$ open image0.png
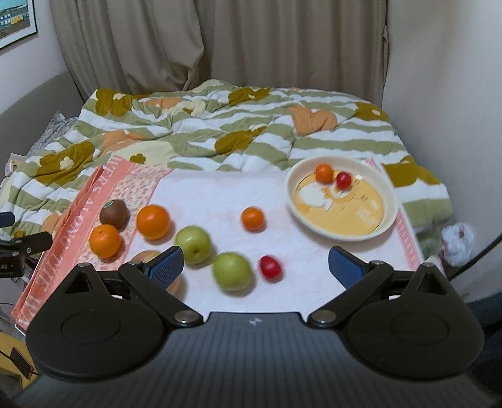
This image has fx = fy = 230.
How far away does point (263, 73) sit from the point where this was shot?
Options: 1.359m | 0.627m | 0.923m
1.359m
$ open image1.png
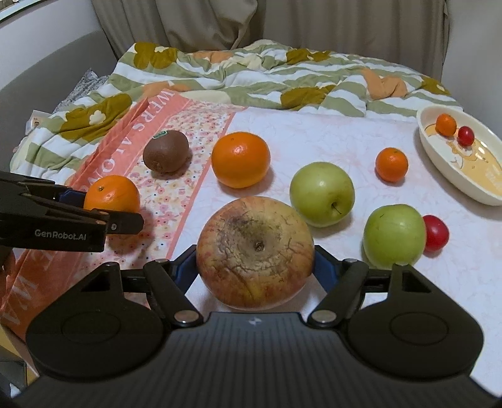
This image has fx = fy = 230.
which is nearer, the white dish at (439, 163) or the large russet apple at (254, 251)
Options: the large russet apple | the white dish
the large russet apple
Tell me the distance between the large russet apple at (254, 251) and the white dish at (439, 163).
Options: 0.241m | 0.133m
0.241m
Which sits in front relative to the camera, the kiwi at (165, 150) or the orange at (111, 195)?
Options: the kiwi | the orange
the orange
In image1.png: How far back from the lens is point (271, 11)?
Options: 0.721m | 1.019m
1.019m
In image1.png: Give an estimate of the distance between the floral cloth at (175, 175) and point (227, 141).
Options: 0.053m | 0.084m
0.084m
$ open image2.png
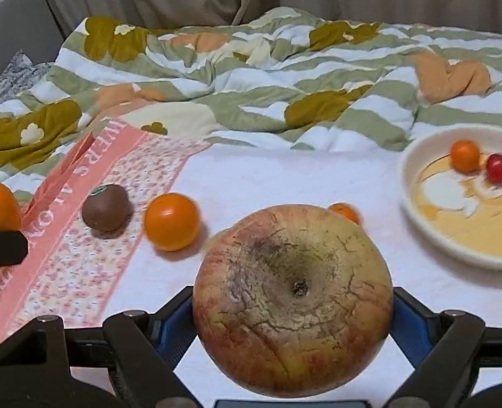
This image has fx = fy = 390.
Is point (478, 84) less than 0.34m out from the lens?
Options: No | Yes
No
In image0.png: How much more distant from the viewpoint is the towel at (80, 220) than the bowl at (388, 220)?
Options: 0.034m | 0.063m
0.063m
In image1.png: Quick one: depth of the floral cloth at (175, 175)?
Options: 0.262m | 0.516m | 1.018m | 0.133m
0.262m
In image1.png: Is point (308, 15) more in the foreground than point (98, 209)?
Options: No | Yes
No
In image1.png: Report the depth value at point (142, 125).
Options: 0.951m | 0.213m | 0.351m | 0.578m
0.351m
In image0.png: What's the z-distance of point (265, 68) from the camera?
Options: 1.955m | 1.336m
1.336m
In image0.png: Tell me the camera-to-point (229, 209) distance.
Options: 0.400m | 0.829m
0.400m
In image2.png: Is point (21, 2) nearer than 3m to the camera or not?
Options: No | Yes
Yes
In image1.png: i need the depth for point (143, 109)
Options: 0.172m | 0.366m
0.366m
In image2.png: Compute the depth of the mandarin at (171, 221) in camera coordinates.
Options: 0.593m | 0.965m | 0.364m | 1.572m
0.364m
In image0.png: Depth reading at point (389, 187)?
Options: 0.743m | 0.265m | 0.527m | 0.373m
0.373m
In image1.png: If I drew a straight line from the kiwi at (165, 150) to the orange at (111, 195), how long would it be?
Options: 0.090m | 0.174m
0.090m
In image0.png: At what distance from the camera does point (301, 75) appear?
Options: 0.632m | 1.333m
1.333m
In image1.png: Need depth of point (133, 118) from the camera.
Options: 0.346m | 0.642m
0.346m
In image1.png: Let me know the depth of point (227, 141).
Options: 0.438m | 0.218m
0.218m
